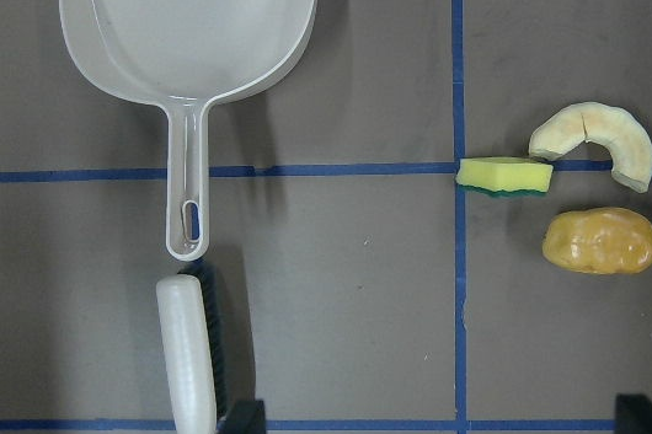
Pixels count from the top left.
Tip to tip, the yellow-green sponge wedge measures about 8cm.
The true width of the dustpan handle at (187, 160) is 3cm.
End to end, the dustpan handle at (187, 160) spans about 12cm.
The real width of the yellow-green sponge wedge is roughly 3cm.
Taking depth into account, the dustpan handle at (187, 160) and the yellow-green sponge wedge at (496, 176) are 25cm apart.
